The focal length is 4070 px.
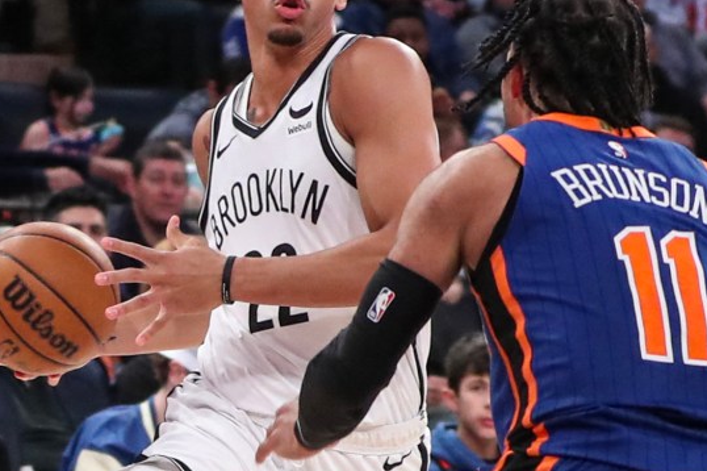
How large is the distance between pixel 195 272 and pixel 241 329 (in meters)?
0.75

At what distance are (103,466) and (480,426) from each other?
156 cm

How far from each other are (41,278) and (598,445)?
8.61ft

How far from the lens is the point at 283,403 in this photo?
890cm

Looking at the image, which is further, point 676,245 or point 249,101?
point 249,101

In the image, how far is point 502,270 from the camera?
7.15m

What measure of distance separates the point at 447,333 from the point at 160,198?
1.48 m

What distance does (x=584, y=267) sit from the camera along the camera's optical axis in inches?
277

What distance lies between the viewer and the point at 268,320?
9.03 meters

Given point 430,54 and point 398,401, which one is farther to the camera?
point 430,54

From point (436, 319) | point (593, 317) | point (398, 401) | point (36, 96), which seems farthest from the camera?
point (36, 96)

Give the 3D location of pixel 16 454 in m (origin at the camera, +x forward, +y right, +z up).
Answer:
(15.67, -1.30, -0.84)

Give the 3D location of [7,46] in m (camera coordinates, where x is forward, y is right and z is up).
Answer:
(23.09, -1.97, 1.07)

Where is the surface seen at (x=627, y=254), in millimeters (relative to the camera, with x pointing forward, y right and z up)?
(7053, 475, -33)

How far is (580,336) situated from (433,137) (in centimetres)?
206

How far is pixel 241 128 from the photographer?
9.38 metres

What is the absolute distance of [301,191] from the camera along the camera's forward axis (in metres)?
9.06

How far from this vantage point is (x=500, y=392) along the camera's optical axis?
7353mm

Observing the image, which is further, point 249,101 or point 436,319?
point 436,319

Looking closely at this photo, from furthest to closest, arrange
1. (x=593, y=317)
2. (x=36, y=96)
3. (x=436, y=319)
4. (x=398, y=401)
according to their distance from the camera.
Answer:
(x=36, y=96) → (x=436, y=319) → (x=398, y=401) → (x=593, y=317)

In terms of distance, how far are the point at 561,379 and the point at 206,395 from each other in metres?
2.24

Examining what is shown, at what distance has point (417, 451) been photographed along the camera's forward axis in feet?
30.2

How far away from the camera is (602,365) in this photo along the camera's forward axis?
6.94m
